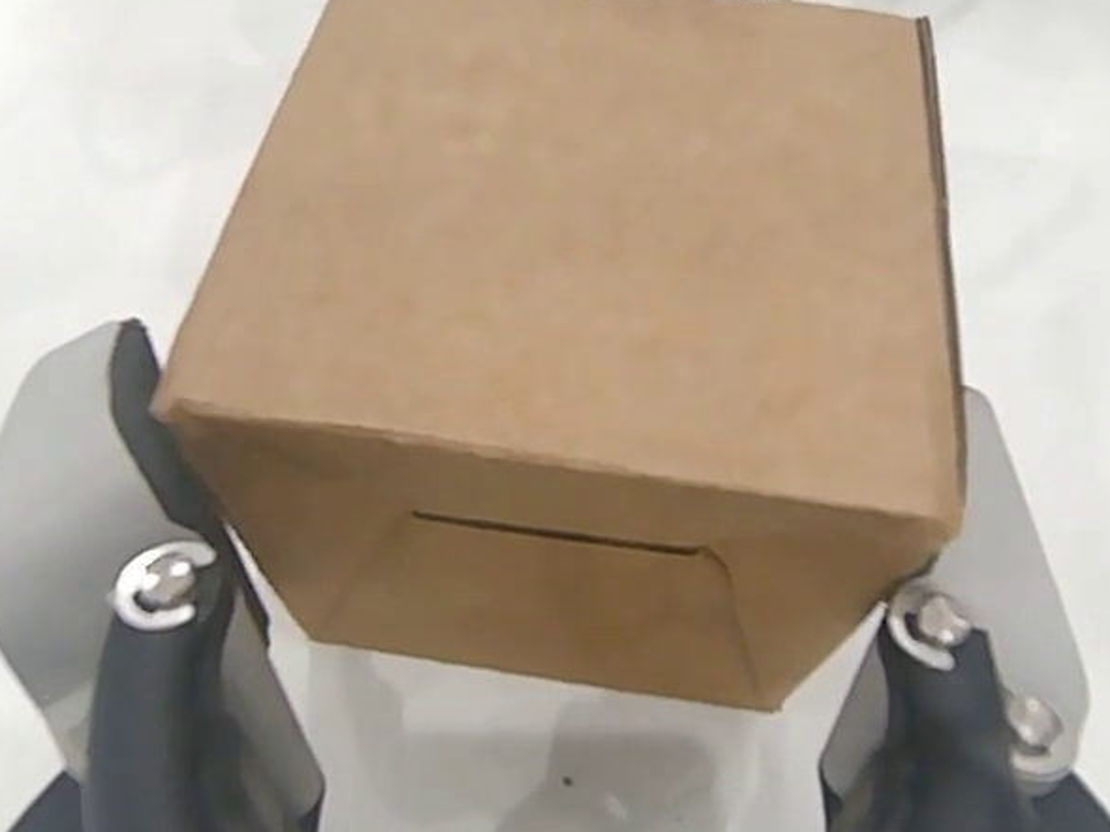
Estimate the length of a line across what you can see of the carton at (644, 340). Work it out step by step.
Real span ≈ 7.8 cm
Opposite edges: (199, 286), (956, 378)
Span in pixels = sqrt((956 - 199)^2 + (378 - 286)^2) = 763 px
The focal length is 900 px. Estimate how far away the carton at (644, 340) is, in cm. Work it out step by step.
Depth = focal length * real span / span in pixels = 900 * 7.8 / 763 = 9.2 cm
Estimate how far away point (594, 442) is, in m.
0.085
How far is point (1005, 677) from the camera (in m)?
0.084
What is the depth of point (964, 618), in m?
0.087
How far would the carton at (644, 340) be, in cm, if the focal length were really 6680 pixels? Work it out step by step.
Depth = focal length * real span / span in pixels = 6680 * 7.8 / 763 = 68.3 cm
